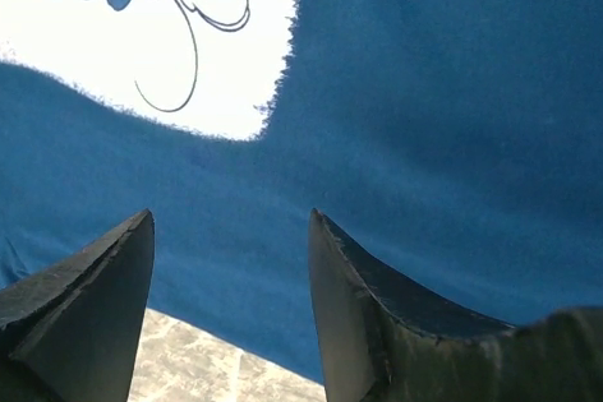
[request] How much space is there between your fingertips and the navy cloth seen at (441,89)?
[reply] 94 millimetres
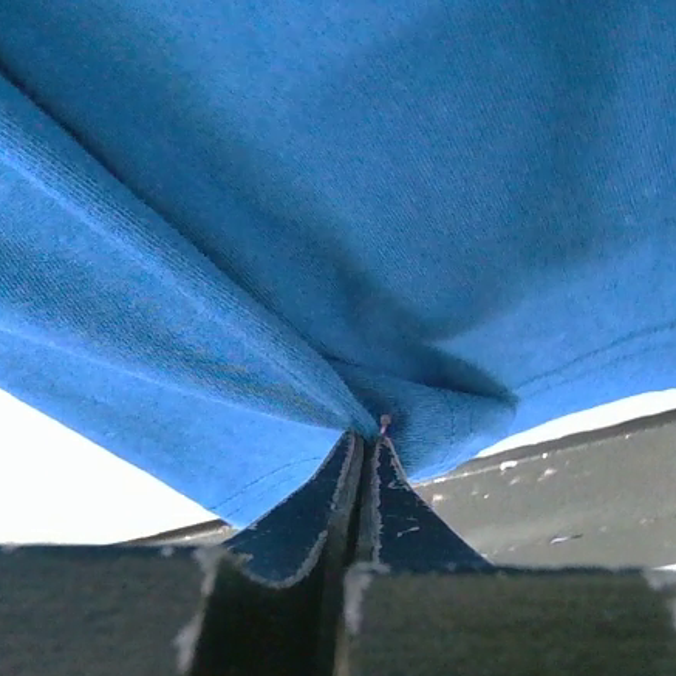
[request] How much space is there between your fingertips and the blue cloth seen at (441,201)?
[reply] 60 millimetres
